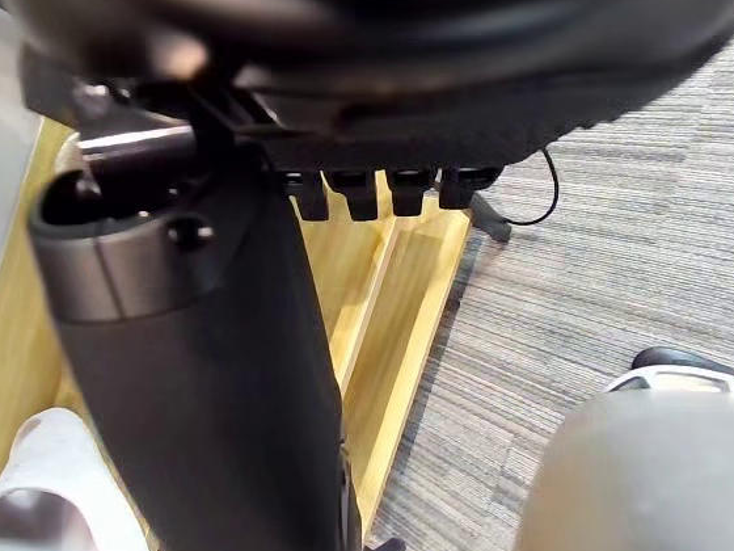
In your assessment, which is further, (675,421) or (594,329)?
(594,329)

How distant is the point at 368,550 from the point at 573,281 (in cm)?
49.1

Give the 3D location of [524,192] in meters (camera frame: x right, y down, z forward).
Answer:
(0.246, -0.130, 0.614)

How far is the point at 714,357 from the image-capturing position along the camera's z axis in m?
0.454

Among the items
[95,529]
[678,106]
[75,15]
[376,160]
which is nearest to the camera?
[75,15]

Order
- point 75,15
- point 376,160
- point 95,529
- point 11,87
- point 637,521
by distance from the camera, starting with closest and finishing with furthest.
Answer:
point 75,15 → point 376,160 → point 637,521 → point 95,529 → point 11,87

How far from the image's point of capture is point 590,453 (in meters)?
0.123

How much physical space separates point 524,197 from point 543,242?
0.257 feet

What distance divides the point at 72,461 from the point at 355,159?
0.384m

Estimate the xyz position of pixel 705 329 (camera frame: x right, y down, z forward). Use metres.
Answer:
(0.397, 0.064, 0.463)

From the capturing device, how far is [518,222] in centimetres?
61.0

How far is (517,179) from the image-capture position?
624 millimetres

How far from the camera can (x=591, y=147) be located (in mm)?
568

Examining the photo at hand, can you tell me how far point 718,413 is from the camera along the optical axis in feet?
0.547

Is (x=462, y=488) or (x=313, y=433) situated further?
(x=462, y=488)

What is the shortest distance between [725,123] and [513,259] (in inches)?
11.79

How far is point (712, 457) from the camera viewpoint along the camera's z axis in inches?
5.73

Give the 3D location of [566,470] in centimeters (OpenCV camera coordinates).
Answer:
(6.3, 6.1, 12.5)

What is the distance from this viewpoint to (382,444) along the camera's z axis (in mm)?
564

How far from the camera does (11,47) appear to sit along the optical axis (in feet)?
1.109

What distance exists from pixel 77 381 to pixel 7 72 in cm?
45.1

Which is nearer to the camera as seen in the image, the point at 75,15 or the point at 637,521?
the point at 75,15

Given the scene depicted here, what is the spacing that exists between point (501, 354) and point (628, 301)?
0.180 m
